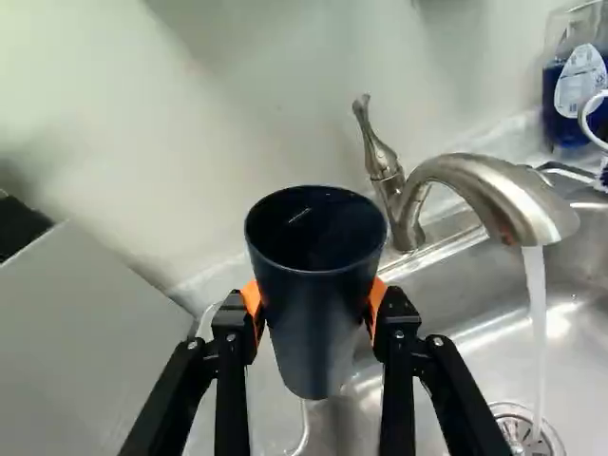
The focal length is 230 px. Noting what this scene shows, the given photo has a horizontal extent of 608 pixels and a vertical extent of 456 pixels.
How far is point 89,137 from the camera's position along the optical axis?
1.184 feet

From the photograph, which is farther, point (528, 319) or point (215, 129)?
point (528, 319)

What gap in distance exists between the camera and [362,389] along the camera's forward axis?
0.418 meters

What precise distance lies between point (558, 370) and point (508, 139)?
40.0 centimetres

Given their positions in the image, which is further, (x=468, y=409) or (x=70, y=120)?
(x=70, y=120)

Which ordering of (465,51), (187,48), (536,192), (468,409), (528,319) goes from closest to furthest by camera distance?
1. (468,409)
2. (536,192)
3. (187,48)
4. (465,51)
5. (528,319)

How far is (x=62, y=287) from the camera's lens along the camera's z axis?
308mm

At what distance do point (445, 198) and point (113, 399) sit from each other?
2.105 feet

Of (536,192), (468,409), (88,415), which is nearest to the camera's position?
(468,409)

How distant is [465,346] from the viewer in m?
0.430

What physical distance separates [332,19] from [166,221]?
44.6 centimetres

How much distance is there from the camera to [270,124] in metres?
0.384

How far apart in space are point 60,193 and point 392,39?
624 millimetres

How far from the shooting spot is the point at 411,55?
35.4 centimetres

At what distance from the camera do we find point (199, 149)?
0.392 metres

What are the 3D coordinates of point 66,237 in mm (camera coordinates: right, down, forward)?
(-378, 1, 341)

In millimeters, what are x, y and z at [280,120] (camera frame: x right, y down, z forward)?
(-54, -197, 381)

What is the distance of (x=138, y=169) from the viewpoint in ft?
1.300

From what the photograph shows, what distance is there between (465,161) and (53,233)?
1.740 feet

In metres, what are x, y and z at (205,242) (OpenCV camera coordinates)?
(-0.228, 0.012, 0.484)

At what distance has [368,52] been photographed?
0.347 meters

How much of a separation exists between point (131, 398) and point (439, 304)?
0.526 meters
